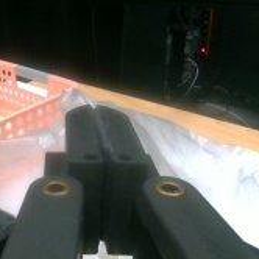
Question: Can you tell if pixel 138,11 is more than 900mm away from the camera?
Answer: yes

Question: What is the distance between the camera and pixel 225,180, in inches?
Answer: Its depth is about 15.5in.

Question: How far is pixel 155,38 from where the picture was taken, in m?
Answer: Roughly 1.636m from the viewpoint.

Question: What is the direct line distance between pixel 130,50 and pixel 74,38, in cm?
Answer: About 26.1cm, straight-line.

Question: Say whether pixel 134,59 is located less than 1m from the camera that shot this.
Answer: no

